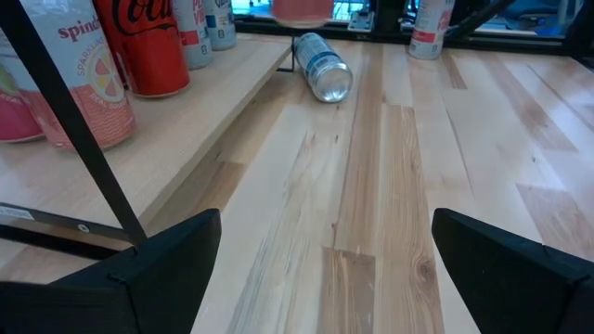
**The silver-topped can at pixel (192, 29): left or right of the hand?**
left

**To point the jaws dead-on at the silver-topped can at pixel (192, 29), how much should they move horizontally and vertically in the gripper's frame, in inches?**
5.7 inches left, then 3.7 inches up

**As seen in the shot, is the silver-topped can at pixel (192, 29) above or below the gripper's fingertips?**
above

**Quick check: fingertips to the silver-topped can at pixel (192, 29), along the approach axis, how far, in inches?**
~12.5 inches

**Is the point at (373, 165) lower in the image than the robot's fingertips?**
no

